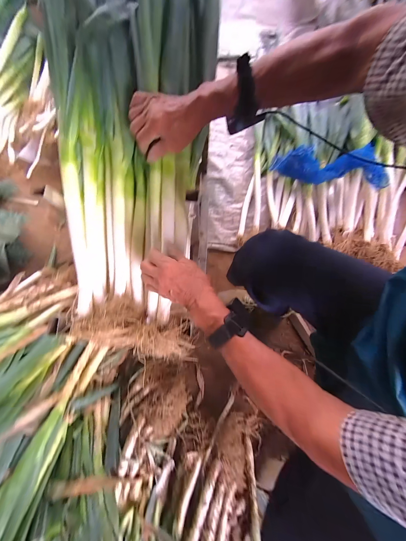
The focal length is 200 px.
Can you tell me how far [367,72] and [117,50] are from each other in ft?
1.389

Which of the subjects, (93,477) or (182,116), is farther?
(93,477)

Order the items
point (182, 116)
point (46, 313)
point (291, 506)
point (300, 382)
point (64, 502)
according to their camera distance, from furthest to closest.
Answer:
point (46, 313) → point (64, 502) → point (291, 506) → point (182, 116) → point (300, 382)

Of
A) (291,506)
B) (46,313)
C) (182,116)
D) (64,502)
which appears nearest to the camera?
(182,116)

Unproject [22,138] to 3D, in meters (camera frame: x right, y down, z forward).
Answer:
(-0.741, -0.544, 0.833)

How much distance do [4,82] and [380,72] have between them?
127.1 centimetres

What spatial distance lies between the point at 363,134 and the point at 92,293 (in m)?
0.983

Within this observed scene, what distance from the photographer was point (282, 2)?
3.163ft

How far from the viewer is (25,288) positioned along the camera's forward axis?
2.098ft

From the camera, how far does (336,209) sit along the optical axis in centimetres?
75.3

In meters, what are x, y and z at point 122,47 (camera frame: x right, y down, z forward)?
(-0.151, -0.421, 0.381)

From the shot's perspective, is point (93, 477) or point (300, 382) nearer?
point (300, 382)

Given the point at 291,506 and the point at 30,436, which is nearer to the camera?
the point at 291,506

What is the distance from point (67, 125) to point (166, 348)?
1.553ft

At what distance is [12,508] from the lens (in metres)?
0.425

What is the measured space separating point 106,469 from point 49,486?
128 millimetres

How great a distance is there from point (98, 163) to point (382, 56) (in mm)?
465

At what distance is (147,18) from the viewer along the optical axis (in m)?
0.378

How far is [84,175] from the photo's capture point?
424 mm

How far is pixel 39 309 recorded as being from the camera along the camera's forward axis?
23.88 inches

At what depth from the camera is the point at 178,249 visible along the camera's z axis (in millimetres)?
388

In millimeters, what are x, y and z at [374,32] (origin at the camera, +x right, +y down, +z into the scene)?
(199, -275, 235)

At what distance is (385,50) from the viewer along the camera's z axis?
230 mm
